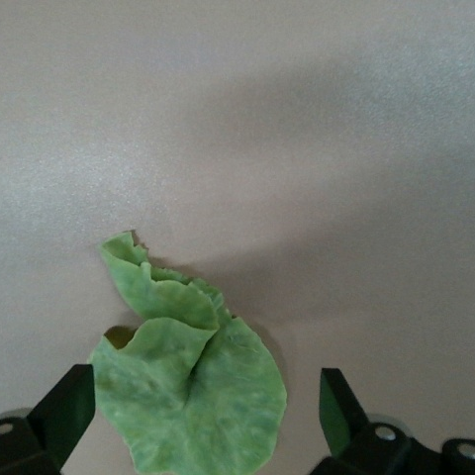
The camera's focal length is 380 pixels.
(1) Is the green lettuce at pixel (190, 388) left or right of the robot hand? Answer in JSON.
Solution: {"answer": "left"}
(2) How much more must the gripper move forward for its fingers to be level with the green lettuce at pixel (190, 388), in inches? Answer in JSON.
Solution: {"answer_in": 1.5}
